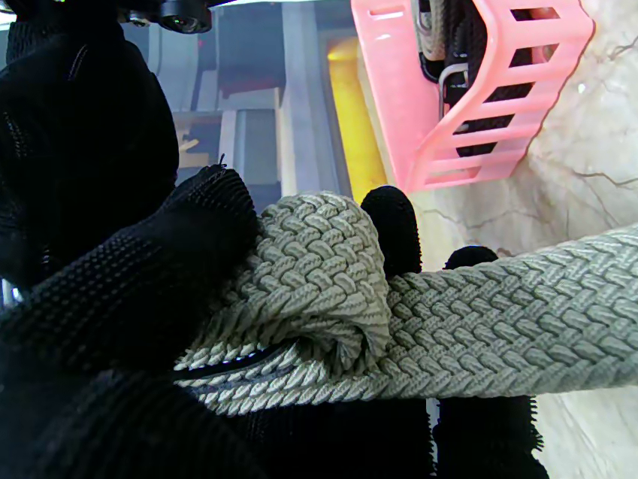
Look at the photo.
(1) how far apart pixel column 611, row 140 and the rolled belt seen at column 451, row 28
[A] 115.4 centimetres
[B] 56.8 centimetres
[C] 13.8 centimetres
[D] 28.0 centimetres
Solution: C
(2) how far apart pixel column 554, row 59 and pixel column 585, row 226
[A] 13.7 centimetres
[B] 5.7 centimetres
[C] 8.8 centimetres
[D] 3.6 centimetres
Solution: C
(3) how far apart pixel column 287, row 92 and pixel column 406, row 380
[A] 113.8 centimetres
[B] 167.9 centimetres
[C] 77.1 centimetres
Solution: C
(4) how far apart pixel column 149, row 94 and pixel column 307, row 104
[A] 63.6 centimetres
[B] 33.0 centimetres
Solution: A
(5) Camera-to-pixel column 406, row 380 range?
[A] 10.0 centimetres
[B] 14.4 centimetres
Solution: A
